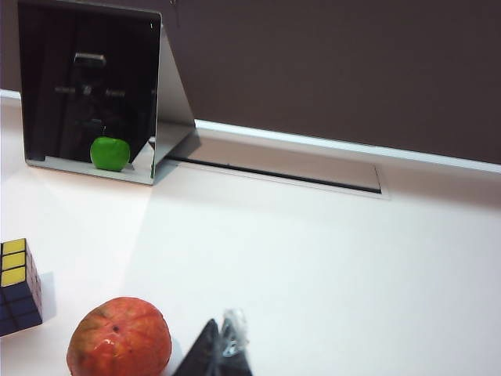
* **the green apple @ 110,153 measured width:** 6cm.
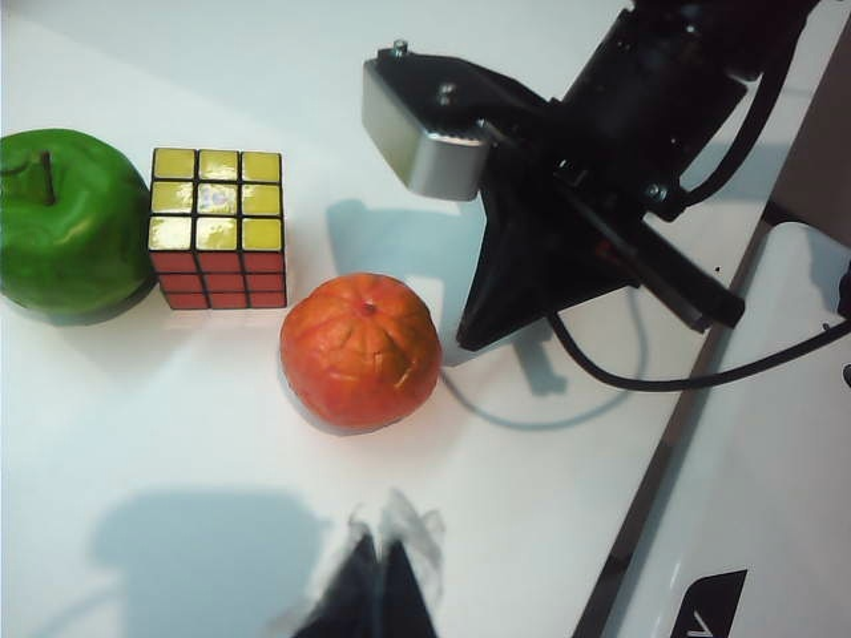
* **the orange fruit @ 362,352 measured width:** 7cm.
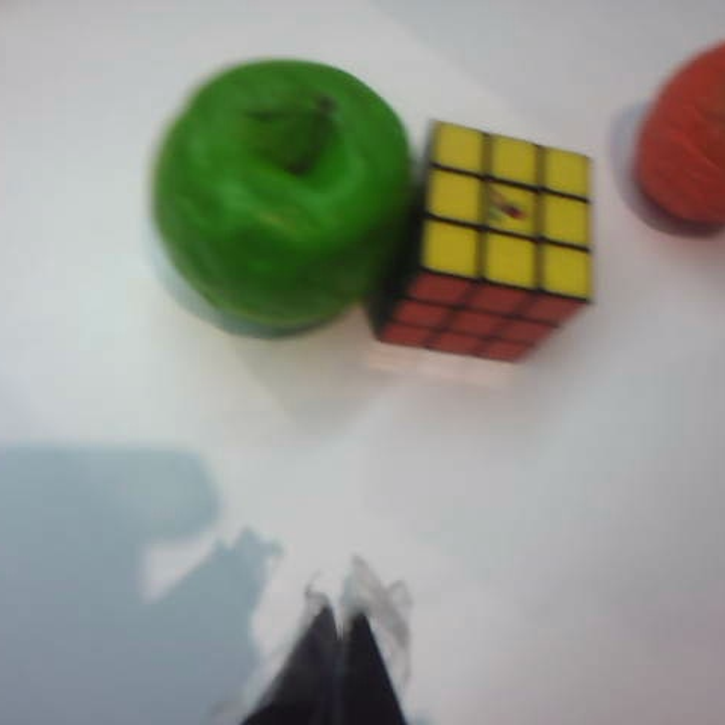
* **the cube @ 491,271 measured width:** 6cm.
